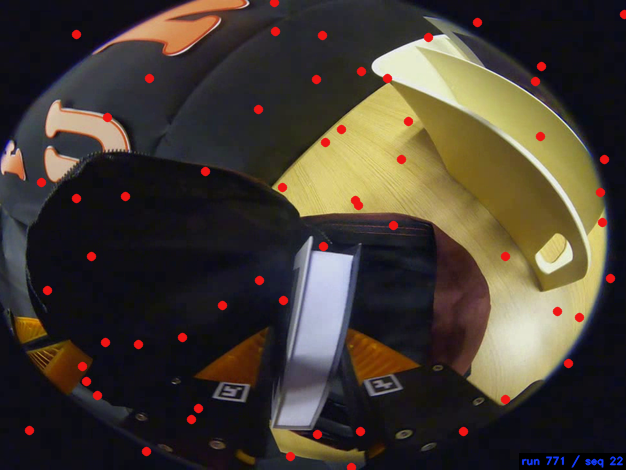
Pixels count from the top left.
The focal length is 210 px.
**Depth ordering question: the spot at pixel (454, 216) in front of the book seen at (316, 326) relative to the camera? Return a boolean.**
False

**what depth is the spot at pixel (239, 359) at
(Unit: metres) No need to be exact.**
0.08

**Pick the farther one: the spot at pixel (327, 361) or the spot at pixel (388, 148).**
spot at pixel (388, 148)

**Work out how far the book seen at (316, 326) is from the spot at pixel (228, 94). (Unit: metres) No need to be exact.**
0.41

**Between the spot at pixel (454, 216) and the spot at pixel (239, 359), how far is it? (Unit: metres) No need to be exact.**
0.28

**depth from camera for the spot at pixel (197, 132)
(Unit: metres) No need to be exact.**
0.32

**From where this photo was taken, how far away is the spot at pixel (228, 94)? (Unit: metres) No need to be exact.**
0.27

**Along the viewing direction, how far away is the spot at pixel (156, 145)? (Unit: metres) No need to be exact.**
0.30

